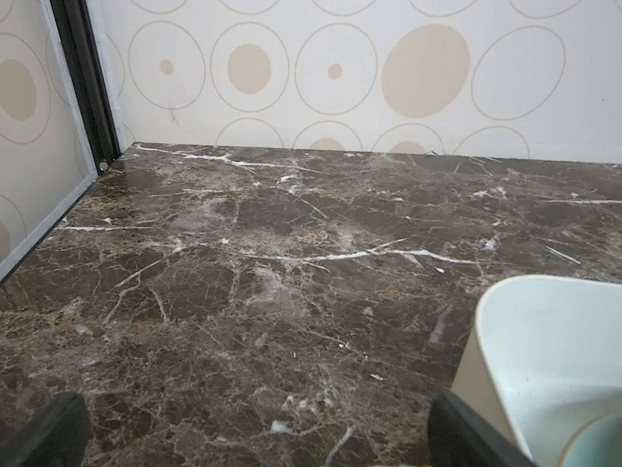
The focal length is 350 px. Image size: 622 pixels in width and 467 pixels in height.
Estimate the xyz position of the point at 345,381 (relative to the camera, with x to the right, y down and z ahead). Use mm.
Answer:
(20, 85, 228)

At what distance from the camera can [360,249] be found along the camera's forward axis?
0.328 meters

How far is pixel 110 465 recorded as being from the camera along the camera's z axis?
0.174 metres

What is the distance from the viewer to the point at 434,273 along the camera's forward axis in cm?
31.4

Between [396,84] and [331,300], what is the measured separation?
0.311m

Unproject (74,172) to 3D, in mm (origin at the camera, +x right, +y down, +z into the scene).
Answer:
(-325, -78, 433)

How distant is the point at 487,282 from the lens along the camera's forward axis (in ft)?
1.027

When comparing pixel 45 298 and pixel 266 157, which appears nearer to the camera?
pixel 45 298

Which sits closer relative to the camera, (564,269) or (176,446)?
(176,446)

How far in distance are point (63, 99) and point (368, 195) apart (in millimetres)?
398

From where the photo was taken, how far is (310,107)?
47.3 centimetres

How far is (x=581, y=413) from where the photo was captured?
228 mm

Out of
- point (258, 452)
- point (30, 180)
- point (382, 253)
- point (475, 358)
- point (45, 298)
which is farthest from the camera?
point (30, 180)

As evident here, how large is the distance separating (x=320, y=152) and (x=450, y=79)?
18.3 cm

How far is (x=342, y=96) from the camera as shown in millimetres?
469

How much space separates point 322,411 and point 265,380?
3.8 cm

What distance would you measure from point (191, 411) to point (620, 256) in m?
0.382

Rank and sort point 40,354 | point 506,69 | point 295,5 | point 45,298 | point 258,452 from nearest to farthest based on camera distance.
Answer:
point 258,452
point 40,354
point 45,298
point 295,5
point 506,69

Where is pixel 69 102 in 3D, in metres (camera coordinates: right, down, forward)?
(-0.319, -0.161, 0.410)

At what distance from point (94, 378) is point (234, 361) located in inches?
3.46

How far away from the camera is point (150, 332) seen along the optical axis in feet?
0.774

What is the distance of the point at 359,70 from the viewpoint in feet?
1.485

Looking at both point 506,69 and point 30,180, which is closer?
point 30,180
